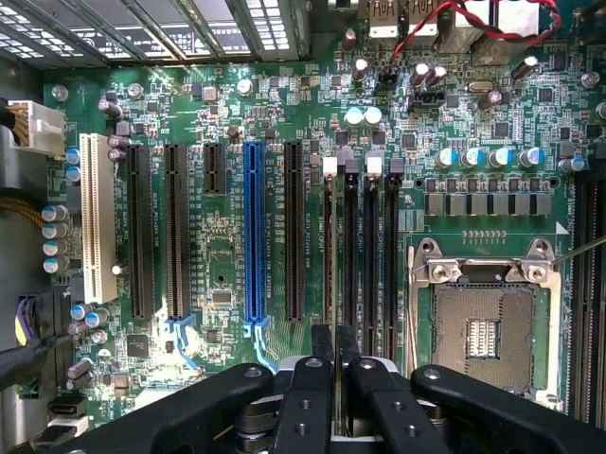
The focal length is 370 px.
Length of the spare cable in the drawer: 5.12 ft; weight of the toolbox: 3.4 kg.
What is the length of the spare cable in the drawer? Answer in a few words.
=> 5.12 ft
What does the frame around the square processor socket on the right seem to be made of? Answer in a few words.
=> Shiny silver metal
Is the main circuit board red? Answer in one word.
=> No
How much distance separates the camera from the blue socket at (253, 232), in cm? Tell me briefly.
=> It's roughly 18.7 centimeters from the lens.
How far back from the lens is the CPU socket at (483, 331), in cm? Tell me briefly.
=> It's about 18.8 centimeters away.
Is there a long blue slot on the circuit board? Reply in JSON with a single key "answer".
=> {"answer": "yes"}
